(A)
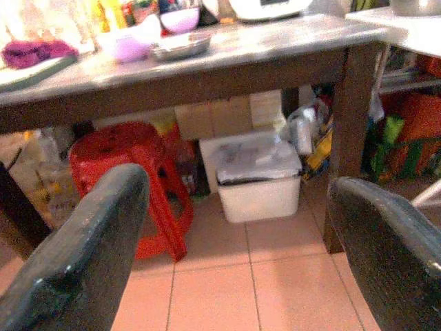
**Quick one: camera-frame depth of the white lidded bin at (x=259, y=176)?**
1.015 metres.

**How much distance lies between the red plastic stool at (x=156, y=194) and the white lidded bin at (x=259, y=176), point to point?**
0.368 metres.

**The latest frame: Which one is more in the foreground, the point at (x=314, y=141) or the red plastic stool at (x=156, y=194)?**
The red plastic stool at (x=156, y=194).

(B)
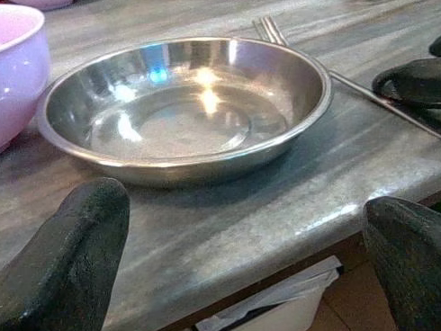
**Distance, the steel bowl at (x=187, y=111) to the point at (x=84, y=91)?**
0.063 metres.

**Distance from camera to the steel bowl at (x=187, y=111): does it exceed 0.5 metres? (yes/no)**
No.

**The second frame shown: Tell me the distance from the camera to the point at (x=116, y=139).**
0.212 metres.

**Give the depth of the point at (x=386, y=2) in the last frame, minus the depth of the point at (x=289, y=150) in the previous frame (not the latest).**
-0.656 metres.

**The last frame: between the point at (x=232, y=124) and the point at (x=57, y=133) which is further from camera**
The point at (x=232, y=124).

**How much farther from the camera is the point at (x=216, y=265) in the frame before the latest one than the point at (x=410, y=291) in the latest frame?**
0.950 metres.

